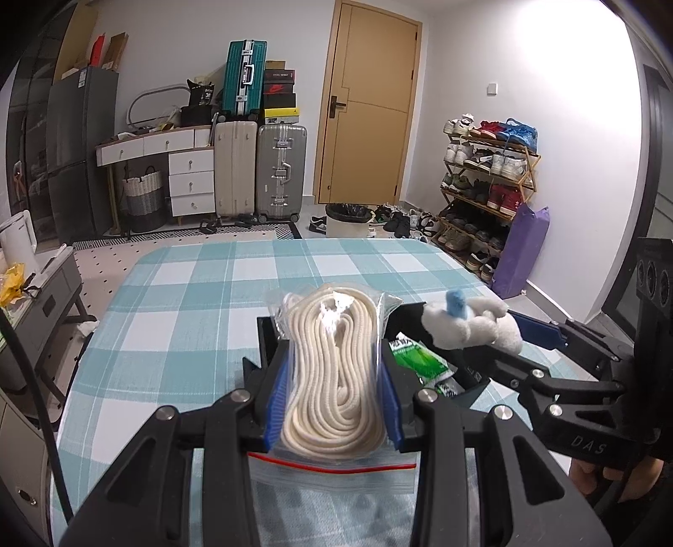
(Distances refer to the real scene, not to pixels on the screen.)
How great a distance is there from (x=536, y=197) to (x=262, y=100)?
195.1 cm

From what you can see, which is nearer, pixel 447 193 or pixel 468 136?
pixel 468 136

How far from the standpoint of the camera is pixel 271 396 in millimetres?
79

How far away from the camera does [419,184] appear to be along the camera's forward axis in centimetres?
236.2

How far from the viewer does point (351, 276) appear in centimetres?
45.0

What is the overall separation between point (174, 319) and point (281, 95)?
6.059ft

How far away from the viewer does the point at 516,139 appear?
1006mm

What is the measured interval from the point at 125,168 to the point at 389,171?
99.18 inches

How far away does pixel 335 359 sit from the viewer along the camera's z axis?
4.31 inches

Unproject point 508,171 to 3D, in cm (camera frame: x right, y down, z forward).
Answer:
(96.7, -60.5, 111.5)

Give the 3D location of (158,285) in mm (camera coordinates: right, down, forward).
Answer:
(-291, 9, 355)

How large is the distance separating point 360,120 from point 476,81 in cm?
114.3

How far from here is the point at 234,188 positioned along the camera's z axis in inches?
65.75

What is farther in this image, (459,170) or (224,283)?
(459,170)

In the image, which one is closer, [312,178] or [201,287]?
[201,287]

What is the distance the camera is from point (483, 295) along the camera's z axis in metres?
0.444

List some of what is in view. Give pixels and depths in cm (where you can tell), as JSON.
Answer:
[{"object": "black box", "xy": [471, 377]}, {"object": "low grey cabinet", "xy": [38, 303]}, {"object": "shoe rack", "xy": [488, 189], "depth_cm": 138.3}, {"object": "plush", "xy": [471, 326], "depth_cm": 11.8}]

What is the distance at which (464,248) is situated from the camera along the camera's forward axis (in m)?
1.733
